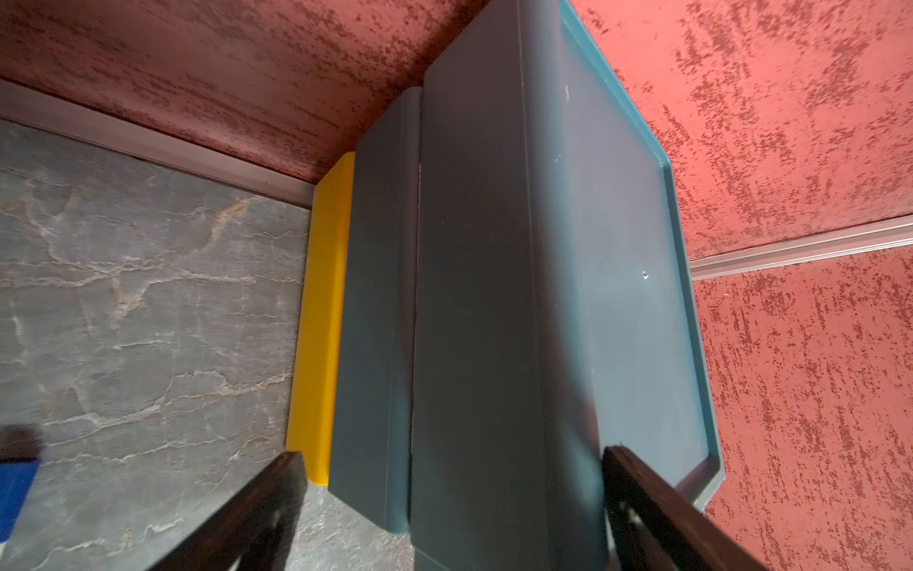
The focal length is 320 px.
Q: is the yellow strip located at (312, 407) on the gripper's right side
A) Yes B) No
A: B
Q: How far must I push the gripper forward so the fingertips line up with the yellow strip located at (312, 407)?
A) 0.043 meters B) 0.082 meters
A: B
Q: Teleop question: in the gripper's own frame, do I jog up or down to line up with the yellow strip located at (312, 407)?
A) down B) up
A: A
